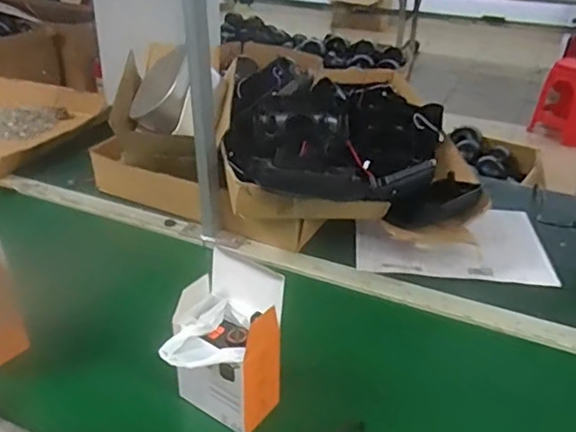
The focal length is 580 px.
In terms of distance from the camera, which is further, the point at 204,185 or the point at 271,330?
the point at 204,185

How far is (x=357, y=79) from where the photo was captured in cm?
119.7

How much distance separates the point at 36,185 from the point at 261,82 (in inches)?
17.50

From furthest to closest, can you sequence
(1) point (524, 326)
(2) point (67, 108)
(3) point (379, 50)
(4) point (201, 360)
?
(3) point (379, 50) > (2) point (67, 108) > (1) point (524, 326) > (4) point (201, 360)

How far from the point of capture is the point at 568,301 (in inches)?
31.19

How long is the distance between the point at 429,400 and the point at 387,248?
1.047 feet

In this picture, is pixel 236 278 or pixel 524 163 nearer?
pixel 236 278

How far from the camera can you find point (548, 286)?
82.1 centimetres

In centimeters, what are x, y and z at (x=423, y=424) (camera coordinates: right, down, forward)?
(14.0, 21.5, 59.8)

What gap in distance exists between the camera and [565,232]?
91.4cm

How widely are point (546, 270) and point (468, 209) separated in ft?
0.481

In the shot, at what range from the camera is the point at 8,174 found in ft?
3.497

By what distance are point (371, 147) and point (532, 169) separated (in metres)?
1.279

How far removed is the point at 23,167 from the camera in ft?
3.603

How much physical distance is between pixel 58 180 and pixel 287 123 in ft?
1.733

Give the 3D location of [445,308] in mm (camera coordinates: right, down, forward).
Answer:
(210, 123, 774)

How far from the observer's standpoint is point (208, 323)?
24.12 inches

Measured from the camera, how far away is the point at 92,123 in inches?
46.52

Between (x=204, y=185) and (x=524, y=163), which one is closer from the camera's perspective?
(x=204, y=185)

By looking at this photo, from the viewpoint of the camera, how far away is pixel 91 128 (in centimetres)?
118.1

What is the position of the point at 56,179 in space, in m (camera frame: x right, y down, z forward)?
(-0.469, -0.075, 1.164)

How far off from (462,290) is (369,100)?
0.382 metres

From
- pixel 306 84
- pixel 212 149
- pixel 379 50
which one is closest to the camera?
pixel 212 149
